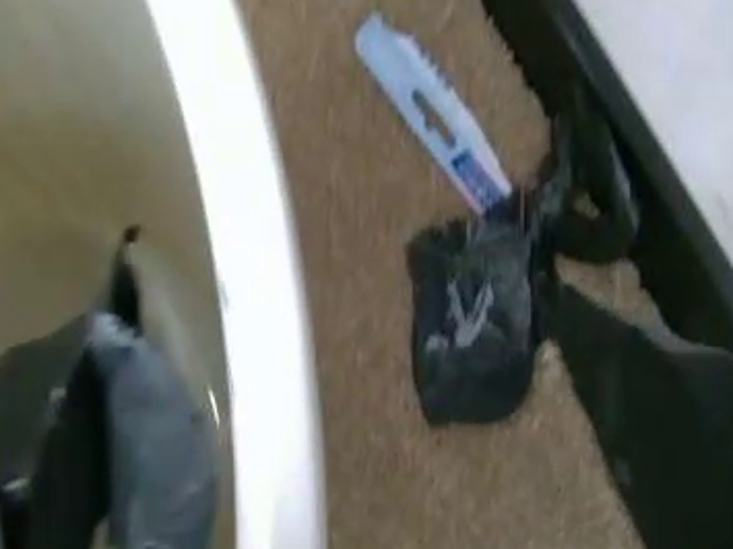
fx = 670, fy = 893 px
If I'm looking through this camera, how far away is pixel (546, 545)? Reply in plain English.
Pixel (546, 545) sits about 0.340 m away.
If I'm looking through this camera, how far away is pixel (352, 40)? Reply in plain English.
Pixel (352, 40) sits about 0.368 m away.
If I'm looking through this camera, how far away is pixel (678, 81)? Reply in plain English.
Pixel (678, 81) sits about 0.287 m away.
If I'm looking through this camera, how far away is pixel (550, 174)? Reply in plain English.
Pixel (550, 174) sits about 0.354 m away.
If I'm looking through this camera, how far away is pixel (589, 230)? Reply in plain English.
Pixel (589, 230) sits about 0.346 m away.
